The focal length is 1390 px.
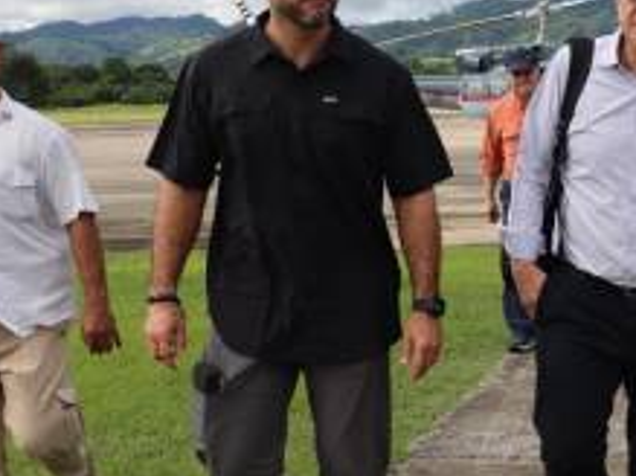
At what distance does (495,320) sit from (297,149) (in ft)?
20.1

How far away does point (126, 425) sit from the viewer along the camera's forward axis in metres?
6.83

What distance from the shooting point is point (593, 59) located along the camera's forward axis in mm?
3575

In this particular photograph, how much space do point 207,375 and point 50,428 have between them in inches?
48.3

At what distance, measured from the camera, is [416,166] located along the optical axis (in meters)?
3.62

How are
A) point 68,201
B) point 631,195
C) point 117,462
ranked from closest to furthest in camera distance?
point 631,195, point 68,201, point 117,462

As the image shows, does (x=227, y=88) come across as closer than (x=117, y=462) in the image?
Yes

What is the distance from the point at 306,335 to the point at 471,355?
4.77 metres

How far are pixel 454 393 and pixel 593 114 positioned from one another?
381 centimetres

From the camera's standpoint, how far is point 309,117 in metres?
3.53

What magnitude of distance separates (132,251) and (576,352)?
11785 mm

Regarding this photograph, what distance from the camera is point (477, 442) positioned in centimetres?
610

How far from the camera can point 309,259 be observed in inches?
141

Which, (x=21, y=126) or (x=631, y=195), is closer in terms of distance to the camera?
(x=631, y=195)

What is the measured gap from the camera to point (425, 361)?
3.63 m

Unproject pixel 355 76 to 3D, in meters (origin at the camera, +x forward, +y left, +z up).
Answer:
(3.59, -0.10, 0.41)

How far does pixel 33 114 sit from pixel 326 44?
150 centimetres

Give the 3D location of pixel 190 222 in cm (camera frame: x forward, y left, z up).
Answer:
(377, 32, 4)

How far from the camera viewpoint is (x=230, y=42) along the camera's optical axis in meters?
3.61

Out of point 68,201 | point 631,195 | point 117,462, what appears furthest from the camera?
point 117,462

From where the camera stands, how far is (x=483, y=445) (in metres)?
6.04

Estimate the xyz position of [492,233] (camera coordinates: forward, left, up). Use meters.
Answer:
(15.16, -1.89, 0.05)
